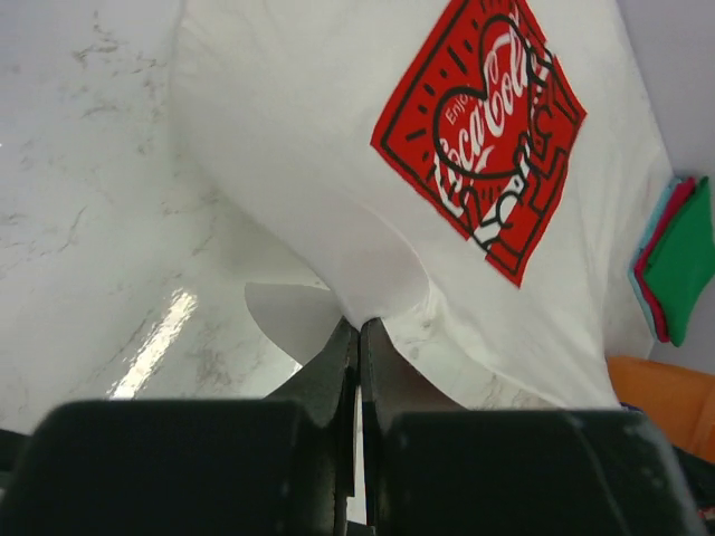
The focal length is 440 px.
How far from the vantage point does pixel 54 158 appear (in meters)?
0.236

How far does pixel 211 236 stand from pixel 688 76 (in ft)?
2.263

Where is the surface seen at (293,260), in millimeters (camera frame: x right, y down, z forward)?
(-54, -7, 335)

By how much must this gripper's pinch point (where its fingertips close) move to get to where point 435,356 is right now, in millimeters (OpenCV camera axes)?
(70, 65, 273)

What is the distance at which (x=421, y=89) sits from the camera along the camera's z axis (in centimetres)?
38.0

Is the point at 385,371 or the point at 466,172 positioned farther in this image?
the point at 466,172

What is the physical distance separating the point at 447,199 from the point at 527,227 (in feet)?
0.458

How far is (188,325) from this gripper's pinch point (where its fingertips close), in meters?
0.187

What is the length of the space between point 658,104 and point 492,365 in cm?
51.6

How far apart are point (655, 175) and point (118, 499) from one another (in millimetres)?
876

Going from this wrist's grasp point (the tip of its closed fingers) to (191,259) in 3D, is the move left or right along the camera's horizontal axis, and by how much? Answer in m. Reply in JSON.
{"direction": "left", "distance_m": 0.112}

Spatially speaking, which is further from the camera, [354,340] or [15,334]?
[15,334]

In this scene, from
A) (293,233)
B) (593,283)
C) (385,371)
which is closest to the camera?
(385,371)

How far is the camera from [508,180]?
0.466 m

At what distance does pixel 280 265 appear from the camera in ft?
1.080

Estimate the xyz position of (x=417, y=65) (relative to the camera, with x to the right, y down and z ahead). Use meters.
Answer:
(0.046, -0.175, 0.374)

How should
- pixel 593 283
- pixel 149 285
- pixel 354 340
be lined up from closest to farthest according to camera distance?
pixel 354 340 → pixel 149 285 → pixel 593 283

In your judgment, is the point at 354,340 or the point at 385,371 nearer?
the point at 385,371

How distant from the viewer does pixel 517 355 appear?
0.506m

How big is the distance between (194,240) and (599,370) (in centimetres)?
59.0

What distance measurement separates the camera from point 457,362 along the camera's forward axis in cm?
44.5

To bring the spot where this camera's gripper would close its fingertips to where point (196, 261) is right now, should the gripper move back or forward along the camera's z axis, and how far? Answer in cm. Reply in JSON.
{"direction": "forward", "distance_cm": 14.2}

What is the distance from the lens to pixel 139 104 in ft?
0.841

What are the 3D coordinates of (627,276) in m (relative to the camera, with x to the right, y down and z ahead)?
(0.434, 0.011, 0.716)

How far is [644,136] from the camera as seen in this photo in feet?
2.223

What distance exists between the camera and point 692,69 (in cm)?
59.9

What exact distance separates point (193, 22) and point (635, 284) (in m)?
0.745
